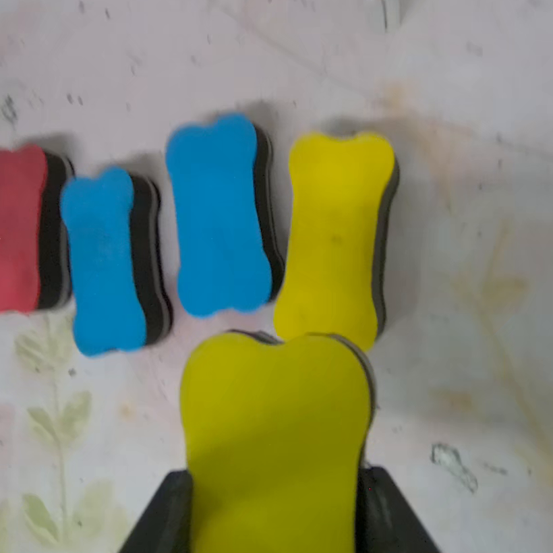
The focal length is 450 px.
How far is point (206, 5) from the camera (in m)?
0.20
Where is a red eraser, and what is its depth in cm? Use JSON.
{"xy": [18, 282], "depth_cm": 20.1}
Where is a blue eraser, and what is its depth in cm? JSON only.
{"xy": [216, 155], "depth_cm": 17.4}
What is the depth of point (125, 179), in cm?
18.7
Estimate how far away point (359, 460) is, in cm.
8.5
